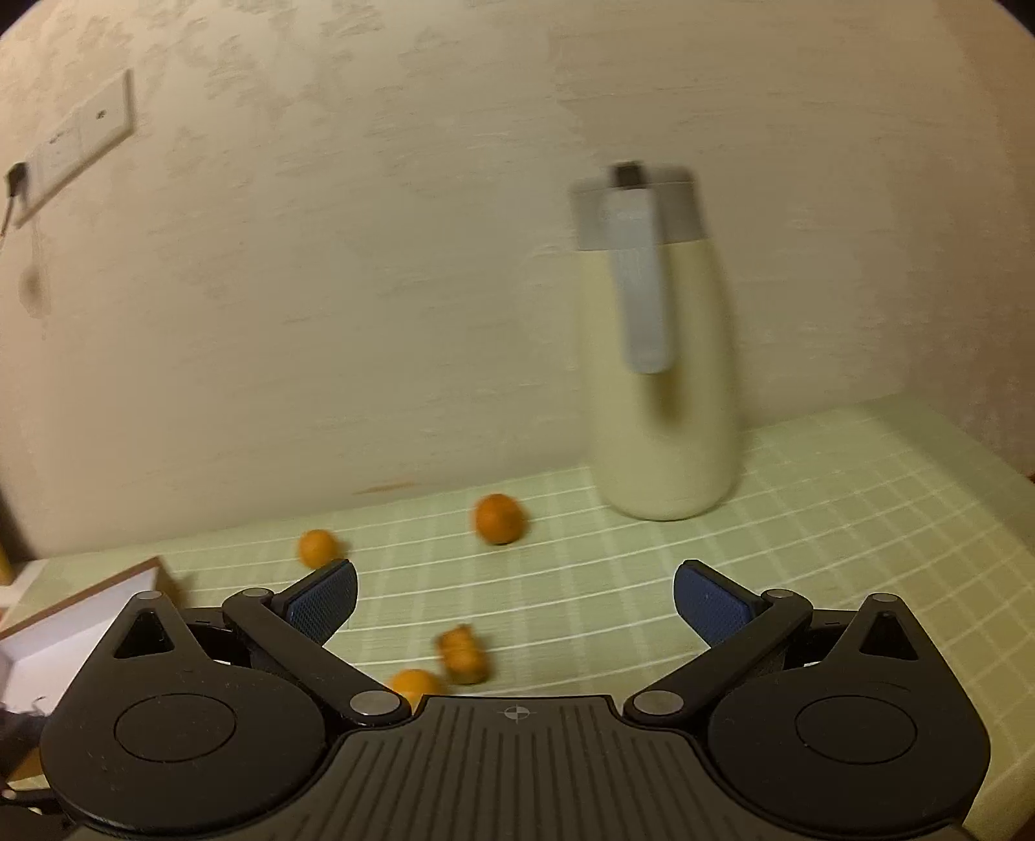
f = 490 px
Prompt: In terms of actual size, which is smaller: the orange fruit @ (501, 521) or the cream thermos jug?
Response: orange fruit

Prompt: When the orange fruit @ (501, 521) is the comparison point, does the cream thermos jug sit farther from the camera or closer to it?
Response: closer

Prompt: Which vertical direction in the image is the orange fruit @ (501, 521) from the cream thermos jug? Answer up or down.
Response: down

